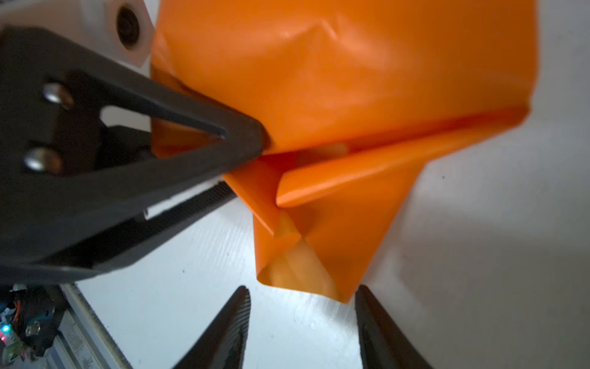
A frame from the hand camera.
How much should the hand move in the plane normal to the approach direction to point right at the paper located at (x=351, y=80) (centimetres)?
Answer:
right: 1.6 cm / up: 8.4 cm
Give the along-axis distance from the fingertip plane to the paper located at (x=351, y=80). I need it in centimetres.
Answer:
about 0.8 cm
